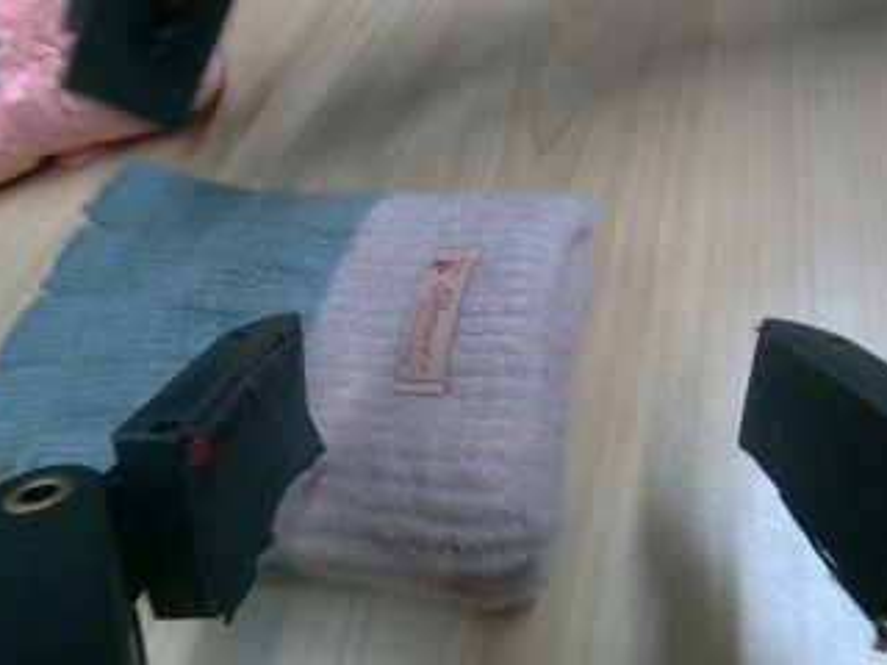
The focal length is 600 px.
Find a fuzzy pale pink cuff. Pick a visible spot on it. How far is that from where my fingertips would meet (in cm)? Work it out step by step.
Where the fingertips would meet: at (522, 372), depth ≈ 11.4 cm
Fuzzy pale pink cuff: at (425, 513), depth ≈ 11.8 cm
Forward = object depth − fingertip depth = 11.8 − 11.4 = 0.4 cm
Right of the fingertips ≈ -1.9 cm
Down from the fingertips ≈ 2.8 cm
Total distance = √(forward² + right² + down²) = √(0.4² + (-1.9)² + 2.8²) = 3.4 cm
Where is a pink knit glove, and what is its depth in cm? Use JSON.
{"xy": [29, 123], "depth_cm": 20.6}
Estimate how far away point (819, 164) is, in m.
0.17
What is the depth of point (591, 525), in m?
0.12
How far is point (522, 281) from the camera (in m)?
0.14
